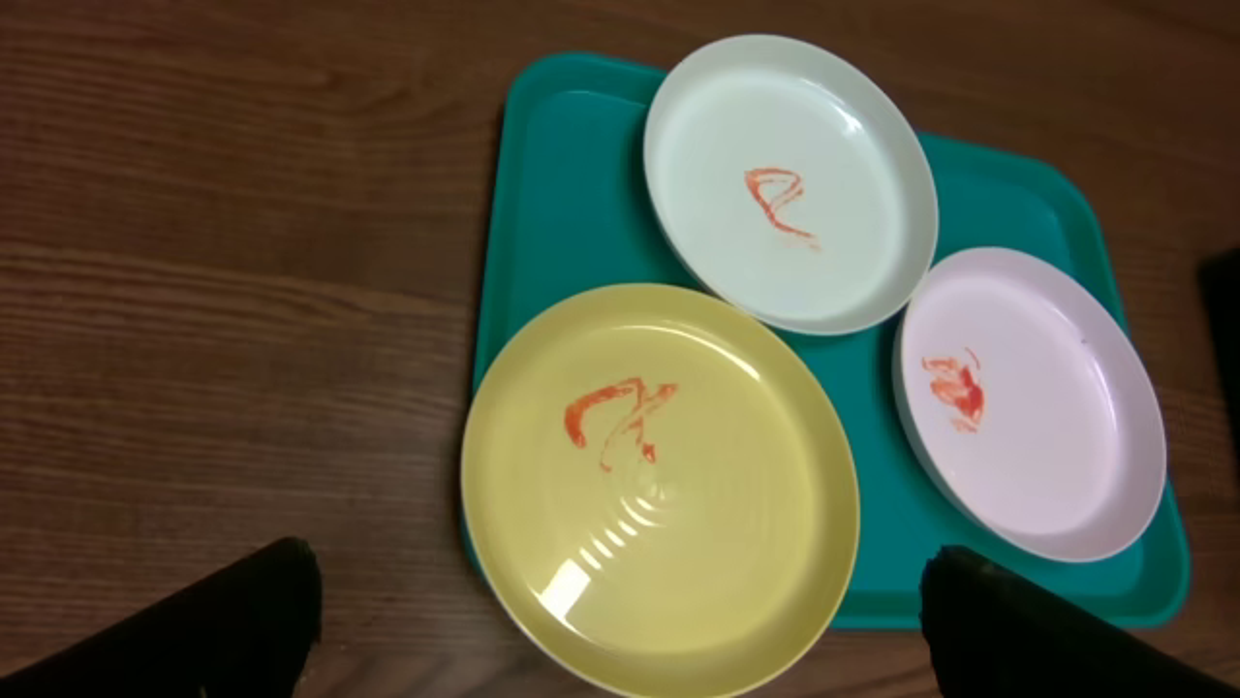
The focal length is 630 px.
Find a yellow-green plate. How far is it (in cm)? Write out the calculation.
Location: (661, 477)
Edge pixels: (464, 490), (855, 490)
Size in pixels = 855 - 464 = 391 px
Real size: about 18.1 cm
Distance = focal length * real size / size in pixels = 630 * 18.1 / 391 = 29.2 cm
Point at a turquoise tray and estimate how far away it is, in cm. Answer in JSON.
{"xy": [574, 243], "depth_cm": 33.5}
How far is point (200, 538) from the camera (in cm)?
24.7
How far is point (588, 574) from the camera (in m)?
0.27
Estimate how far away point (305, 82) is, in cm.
32.6
